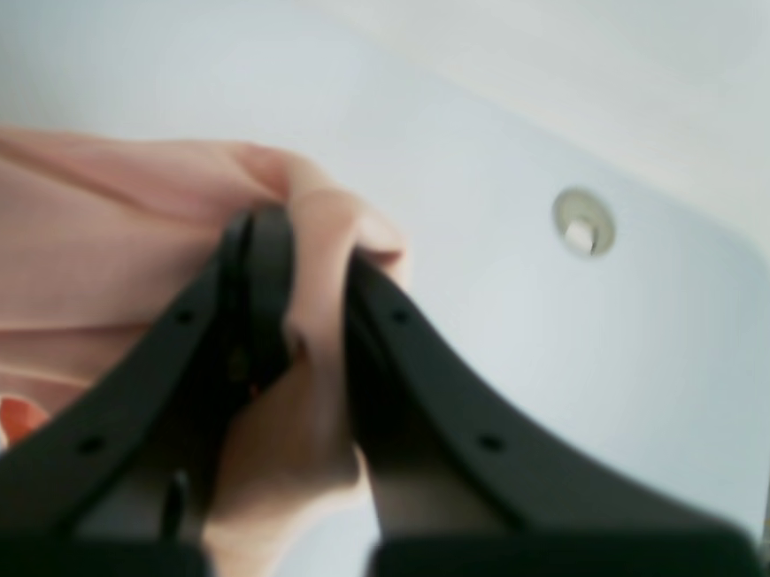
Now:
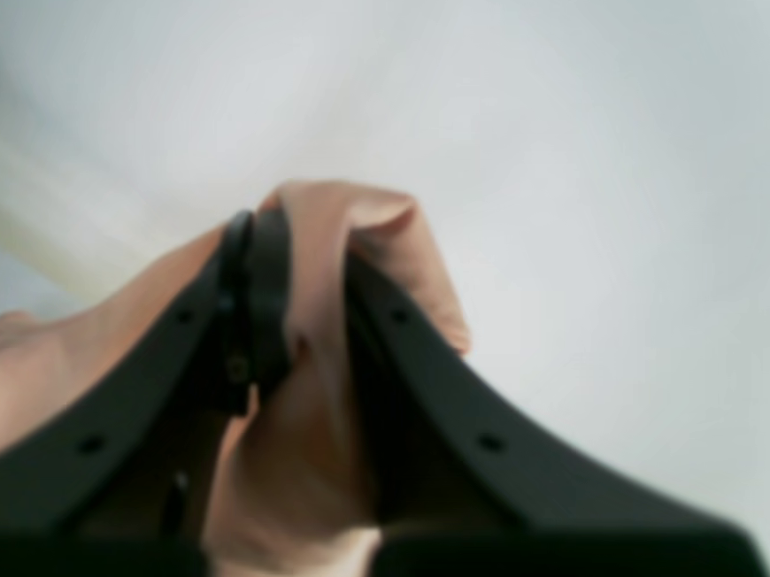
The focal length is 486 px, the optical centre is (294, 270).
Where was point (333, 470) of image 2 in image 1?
moved
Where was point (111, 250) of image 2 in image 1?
out of view
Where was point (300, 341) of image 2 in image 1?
moved
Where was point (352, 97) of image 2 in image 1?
out of view
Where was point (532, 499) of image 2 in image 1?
on the gripper
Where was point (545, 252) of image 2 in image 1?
out of view
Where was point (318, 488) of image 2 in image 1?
moved
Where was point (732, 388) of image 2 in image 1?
out of view
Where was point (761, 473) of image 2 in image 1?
out of view
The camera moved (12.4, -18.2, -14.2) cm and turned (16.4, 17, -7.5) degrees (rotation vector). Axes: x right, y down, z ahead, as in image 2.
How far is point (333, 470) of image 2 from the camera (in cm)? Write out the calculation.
Match in image 1: it moved, so can't triangulate
Depth: about 9.0 cm
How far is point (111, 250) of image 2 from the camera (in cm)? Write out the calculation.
Match in image 1: out of view, so can't triangulate
Depth: about 65.5 cm
